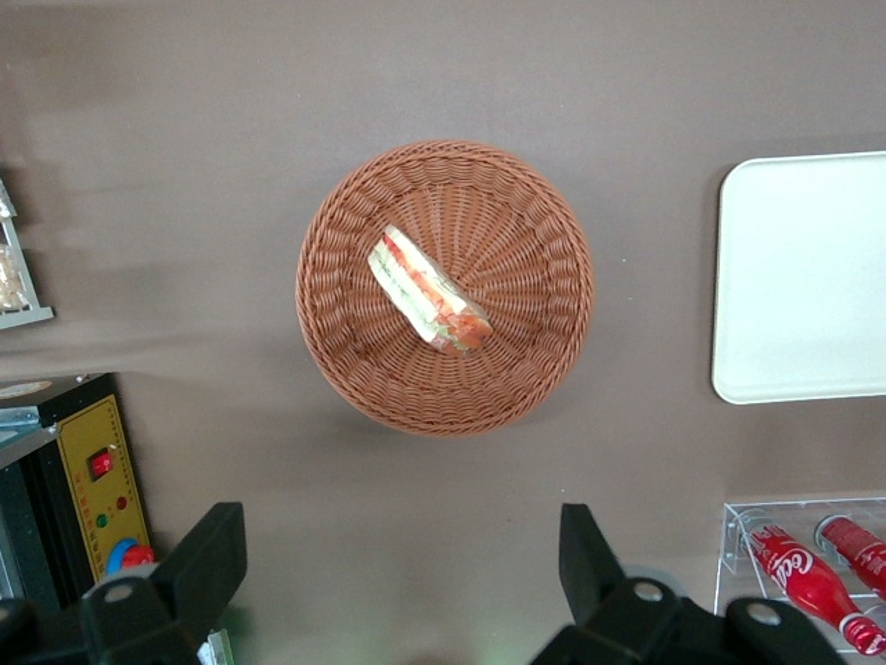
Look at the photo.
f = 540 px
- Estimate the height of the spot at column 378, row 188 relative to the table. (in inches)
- It's 1.4 in up.
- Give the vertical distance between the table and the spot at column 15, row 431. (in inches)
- It's 5.3 in up.
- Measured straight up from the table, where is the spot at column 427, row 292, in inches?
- It's 4.2 in up.
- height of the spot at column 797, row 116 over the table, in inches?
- Its height is 0.0 in.
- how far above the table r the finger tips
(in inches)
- The tips are 17.0 in up.
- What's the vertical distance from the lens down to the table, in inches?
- It's 22.9 in up.
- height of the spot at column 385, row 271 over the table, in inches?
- Its height is 2.4 in.
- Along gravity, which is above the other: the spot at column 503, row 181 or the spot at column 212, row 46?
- It's the spot at column 503, row 181.
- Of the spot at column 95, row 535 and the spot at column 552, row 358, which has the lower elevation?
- It's the spot at column 552, row 358.
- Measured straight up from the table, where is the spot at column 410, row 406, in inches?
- Its height is 1.5 in.
